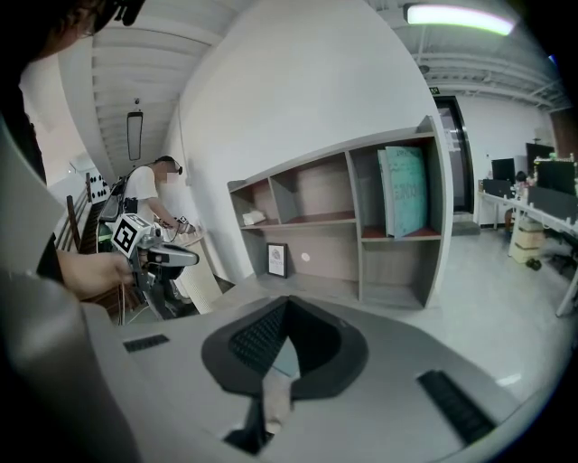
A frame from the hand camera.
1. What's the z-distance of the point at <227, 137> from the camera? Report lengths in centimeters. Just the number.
75.9
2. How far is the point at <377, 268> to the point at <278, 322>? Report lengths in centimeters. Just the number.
59.6
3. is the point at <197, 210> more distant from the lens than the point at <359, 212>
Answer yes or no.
yes
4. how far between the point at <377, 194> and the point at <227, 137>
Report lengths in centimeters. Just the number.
93.8
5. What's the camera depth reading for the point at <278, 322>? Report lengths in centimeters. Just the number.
8.8
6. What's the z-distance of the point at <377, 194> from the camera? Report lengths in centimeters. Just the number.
44.3
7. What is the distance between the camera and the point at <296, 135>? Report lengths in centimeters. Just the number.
52.0
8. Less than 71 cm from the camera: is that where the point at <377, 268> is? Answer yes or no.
yes
